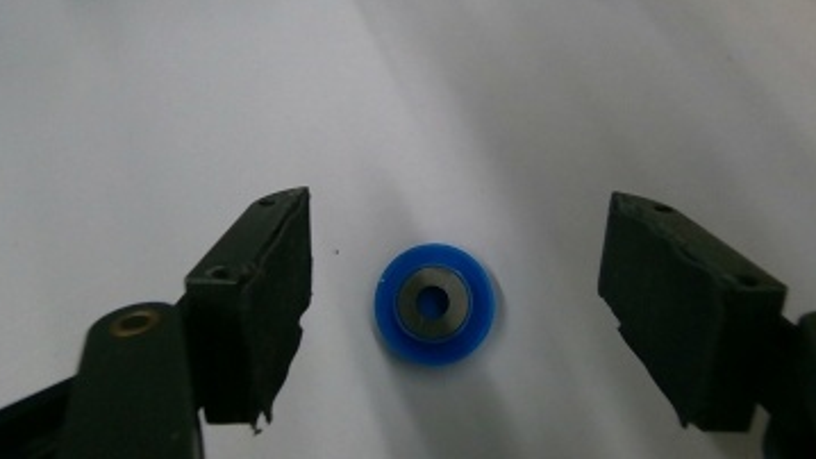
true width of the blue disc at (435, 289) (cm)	2.9
